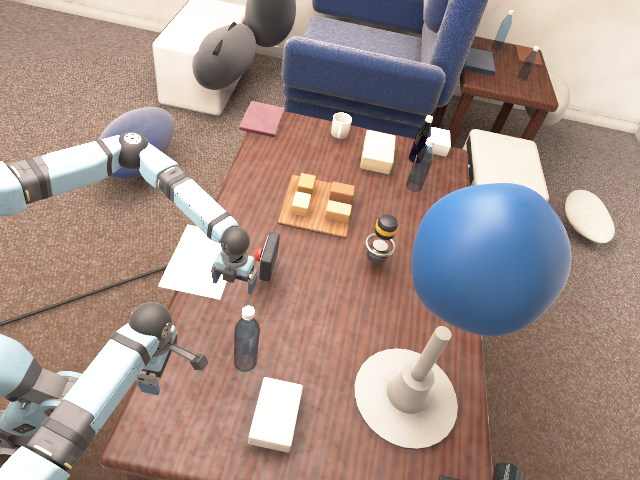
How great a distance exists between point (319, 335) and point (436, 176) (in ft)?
3.20

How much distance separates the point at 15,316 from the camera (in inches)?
87.26

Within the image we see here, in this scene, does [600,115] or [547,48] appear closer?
[547,48]

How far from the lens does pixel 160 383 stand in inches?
53.49

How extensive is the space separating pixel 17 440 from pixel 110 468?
0.87 m

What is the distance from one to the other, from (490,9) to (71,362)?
11.410 ft

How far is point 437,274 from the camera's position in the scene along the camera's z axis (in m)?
0.90

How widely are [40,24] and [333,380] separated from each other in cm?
393.7

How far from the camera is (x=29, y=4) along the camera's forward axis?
4.10 m

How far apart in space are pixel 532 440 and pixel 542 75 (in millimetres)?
2104

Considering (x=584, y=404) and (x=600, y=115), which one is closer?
(x=584, y=404)

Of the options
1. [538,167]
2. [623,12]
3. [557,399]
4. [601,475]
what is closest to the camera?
[601,475]

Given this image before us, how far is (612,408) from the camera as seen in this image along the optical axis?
2.33 metres

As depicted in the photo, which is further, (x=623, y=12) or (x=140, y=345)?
(x=623, y=12)

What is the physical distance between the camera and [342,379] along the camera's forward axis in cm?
144.4

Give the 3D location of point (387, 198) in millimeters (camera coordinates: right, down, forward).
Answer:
(271, -166, 2007)

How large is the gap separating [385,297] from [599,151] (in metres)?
3.02

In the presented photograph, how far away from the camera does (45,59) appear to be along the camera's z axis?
3603mm

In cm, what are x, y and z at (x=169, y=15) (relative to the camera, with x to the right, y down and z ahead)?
(-120.2, -179.4, 399.9)

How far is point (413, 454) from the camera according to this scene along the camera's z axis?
132.6 cm

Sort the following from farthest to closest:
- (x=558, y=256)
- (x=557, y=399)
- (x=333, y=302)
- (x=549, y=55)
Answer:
(x=549, y=55), (x=557, y=399), (x=333, y=302), (x=558, y=256)

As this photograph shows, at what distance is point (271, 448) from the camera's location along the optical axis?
1.27 m

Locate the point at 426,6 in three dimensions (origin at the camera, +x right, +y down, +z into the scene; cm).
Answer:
(56.4, -123.7, 265.2)
